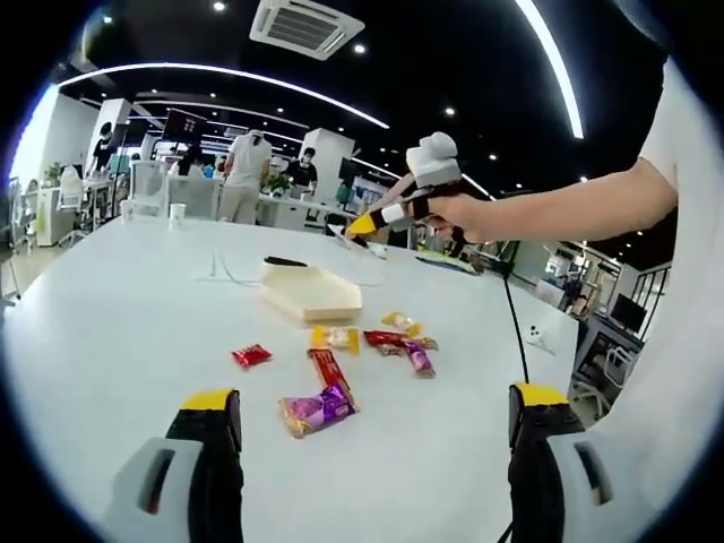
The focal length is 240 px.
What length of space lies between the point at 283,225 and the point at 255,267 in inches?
96.85

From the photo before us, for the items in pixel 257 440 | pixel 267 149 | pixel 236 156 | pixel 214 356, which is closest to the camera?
pixel 257 440

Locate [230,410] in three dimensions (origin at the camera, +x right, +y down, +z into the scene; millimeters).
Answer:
(-60, 56, 78)

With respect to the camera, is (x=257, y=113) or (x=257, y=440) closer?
(x=257, y=440)

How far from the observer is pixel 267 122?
4.985 metres

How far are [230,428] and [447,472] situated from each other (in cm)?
22.3

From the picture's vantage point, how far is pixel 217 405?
0.255ft

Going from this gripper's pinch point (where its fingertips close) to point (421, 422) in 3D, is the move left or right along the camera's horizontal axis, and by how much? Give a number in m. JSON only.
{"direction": "right", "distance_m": 0.064}

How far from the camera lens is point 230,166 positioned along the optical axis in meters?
1.814

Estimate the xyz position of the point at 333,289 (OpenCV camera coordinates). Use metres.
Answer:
(-0.084, 0.024, 0.540)

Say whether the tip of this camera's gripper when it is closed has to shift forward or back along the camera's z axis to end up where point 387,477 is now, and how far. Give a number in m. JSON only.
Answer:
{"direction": "forward", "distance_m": 0.040}

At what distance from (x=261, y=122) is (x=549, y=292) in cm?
825.0

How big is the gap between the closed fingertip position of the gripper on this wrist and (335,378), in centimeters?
16.4

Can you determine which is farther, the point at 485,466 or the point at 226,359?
the point at 226,359

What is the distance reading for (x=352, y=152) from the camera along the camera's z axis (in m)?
5.520

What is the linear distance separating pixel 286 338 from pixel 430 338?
0.263 meters

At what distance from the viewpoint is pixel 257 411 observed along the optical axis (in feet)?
0.641

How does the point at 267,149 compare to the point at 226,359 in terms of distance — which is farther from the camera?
the point at 267,149

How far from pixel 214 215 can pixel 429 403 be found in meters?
1.803

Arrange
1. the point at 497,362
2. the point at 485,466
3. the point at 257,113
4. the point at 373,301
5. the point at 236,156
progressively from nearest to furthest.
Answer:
the point at 485,466
the point at 497,362
the point at 373,301
the point at 236,156
the point at 257,113

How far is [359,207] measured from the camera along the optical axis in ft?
16.058

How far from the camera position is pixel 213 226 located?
2.543 feet

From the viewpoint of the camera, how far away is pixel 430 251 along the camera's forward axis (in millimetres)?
1749

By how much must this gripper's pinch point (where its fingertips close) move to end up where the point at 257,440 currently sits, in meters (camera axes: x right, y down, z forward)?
(-0.100, 0.098, 0.039)

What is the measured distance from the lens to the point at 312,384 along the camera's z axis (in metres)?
0.263

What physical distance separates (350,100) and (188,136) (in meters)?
2.975

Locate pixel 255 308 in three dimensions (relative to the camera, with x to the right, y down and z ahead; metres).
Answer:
(-0.199, 0.051, 0.378)
